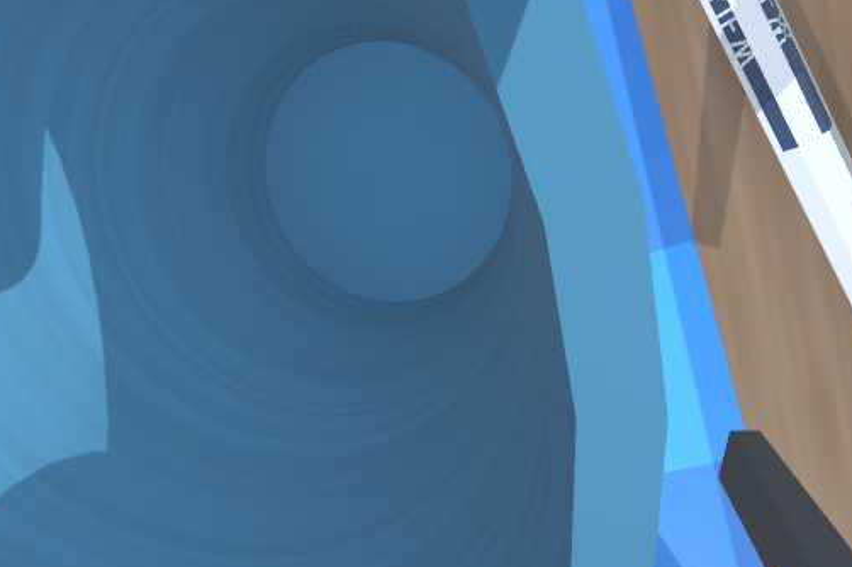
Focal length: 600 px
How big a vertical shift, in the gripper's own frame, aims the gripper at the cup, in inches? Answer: Relative to where the jaws point in the wrist view, the cup is 0.7 in up.
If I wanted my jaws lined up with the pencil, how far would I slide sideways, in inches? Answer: To line the gripper up with the pencil, it needs to move 3.0 in to the right.
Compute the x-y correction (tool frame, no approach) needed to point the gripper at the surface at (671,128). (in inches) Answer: Lining up the fingers on the surface at (671,128) means moving them 1.9 in to the right and 2.0 in up.
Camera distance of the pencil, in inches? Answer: Judging by eye, the pencil is 4.2 in from the camera.
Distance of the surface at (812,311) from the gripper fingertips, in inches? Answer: The Euclidean distance from the gripper fingertips to the surface at (812,311) is 3.3 in.
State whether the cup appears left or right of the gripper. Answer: The lateral correction needed for the cup is to the left.
